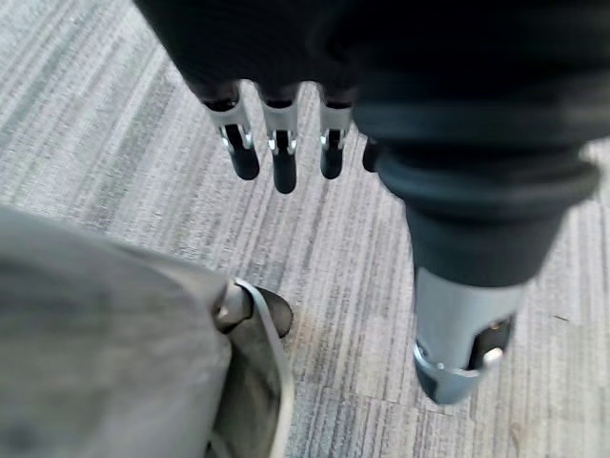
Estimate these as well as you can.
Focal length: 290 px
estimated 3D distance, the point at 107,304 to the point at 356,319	36.5 cm
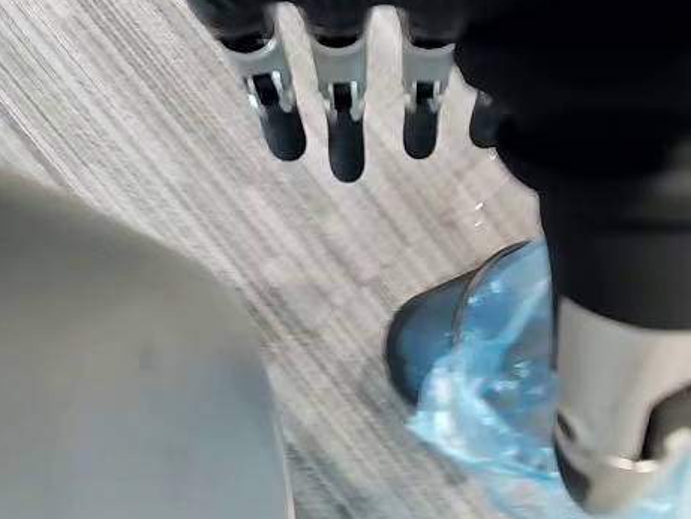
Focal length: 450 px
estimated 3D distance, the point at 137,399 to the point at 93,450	1.5 cm
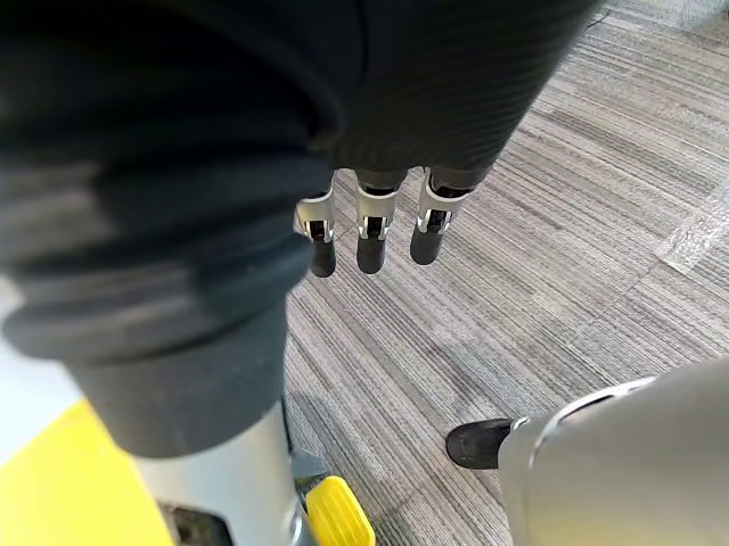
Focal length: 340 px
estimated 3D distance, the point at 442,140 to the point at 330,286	62.1 cm
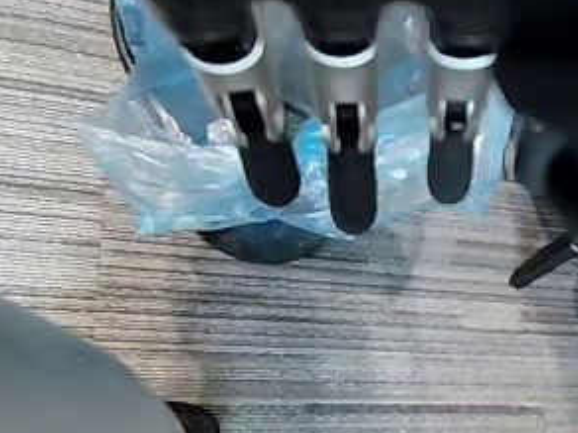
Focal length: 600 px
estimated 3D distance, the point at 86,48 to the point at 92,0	5.0 cm
